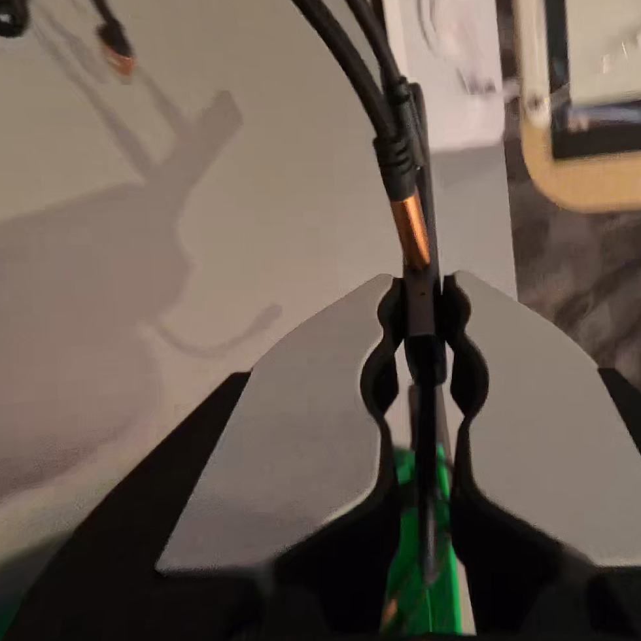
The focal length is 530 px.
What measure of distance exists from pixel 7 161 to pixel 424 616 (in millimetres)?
406

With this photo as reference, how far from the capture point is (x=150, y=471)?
0.274ft

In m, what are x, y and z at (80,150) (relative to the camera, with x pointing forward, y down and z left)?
(0.309, -0.090, 0.119)

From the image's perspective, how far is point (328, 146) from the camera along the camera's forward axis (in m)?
0.404

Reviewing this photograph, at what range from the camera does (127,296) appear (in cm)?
33.1

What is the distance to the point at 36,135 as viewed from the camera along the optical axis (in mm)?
298

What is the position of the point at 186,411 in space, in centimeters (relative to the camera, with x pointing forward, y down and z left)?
(36.0, 5.7, 7.8)

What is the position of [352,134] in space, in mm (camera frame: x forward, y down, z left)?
(417, -148, -31)

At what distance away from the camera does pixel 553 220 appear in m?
2.021

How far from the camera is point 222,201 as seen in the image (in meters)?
0.359

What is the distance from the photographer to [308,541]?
69 millimetres

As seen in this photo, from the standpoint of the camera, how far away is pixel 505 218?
55.9 centimetres

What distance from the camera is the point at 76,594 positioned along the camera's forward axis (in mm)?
69

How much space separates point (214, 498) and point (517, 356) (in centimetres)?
5.6
